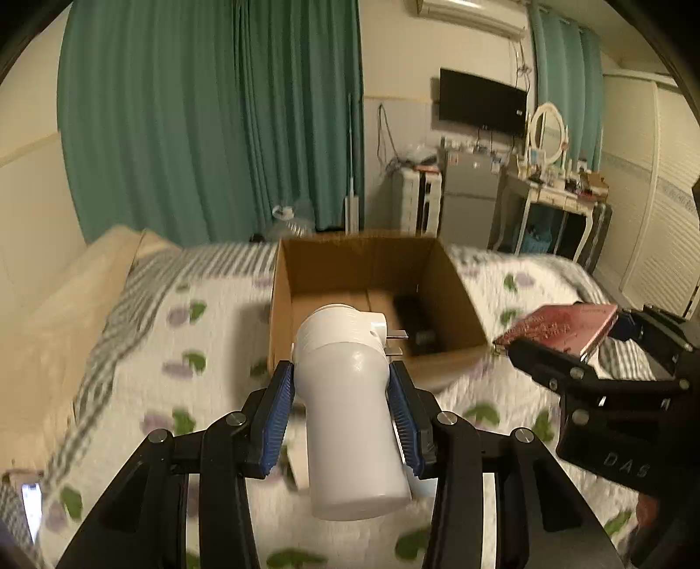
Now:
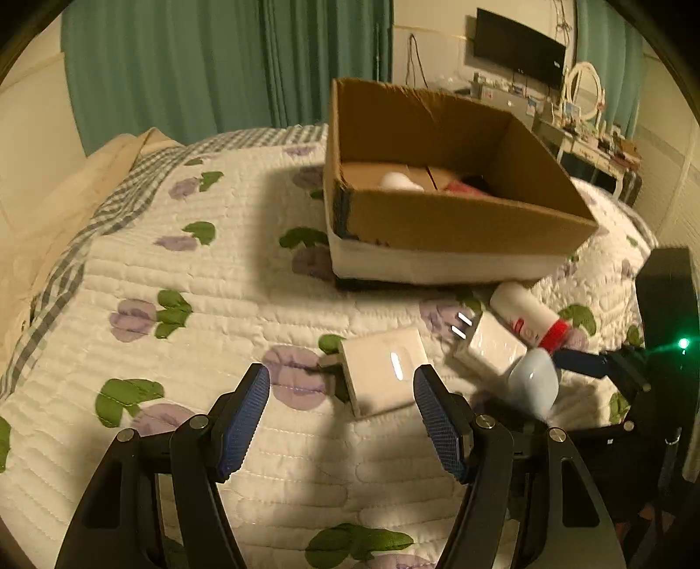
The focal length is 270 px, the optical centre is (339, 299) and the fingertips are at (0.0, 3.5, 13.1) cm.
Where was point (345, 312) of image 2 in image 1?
[293, 428]
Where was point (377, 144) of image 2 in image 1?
[321, 281]
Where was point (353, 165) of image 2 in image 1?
[303, 299]
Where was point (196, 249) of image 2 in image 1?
[193, 377]
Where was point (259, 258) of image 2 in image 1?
[237, 386]
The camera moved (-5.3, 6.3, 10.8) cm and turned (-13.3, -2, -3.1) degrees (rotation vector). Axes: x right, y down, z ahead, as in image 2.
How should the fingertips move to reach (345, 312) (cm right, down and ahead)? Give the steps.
Match in image 1: (293, 428)
Lens distortion: too large to triangulate
Depth by eye ≈ 19.7 cm
Right of the camera = (x − centre x) × depth ÷ focal length = (345 − 339) × 19.7 ÷ 270 = 0.4 cm
Down from the camera = (y − centre y) × depth ÷ focal length = (312 − 299) × 19.7 ÷ 270 = 0.9 cm
Offset = (right, down, depth) − fingertips = (0.4, 0.9, 19.7) − (0.0, 3.5, 13.1) = (0.4, -2.6, 6.6) cm
Would the fingertips close on that exact spot? no
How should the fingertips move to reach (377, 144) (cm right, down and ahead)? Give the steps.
Match in image 1: (321, 281)
Lens distortion: too large to triangulate
Depth by eye ≈ 27.5 cm
Right of the camera ≈ 4.5 cm
Down from the camera ≈ -18.0 cm
Offset = (right, down, depth) − fingertips = (4.5, -18.0, 27.5) − (0.0, 3.5, 13.1) = (4.5, -21.5, 14.4) cm
Would the fingertips close on that exact spot? no
